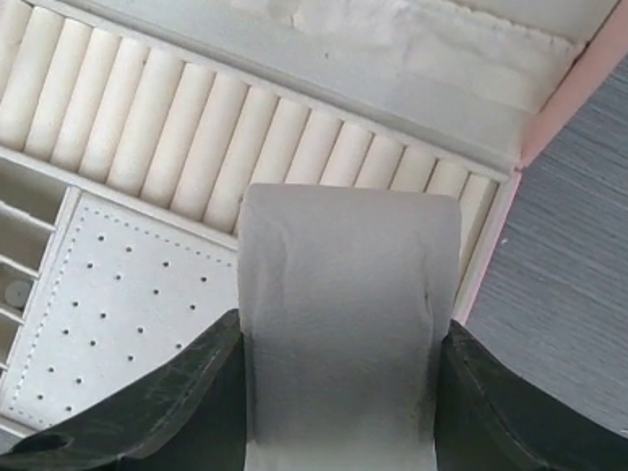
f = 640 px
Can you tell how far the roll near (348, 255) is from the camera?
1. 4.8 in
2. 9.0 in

1. 4.8 in

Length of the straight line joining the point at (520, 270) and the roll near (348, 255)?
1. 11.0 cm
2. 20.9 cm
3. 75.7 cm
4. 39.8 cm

2. 20.9 cm

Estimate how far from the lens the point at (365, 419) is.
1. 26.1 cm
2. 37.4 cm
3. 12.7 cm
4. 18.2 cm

3. 12.7 cm

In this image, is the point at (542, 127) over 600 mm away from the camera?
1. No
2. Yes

1. No

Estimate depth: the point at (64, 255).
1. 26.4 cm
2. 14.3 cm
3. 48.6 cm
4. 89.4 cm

1. 26.4 cm

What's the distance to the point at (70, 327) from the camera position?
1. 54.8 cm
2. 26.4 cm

2. 26.4 cm

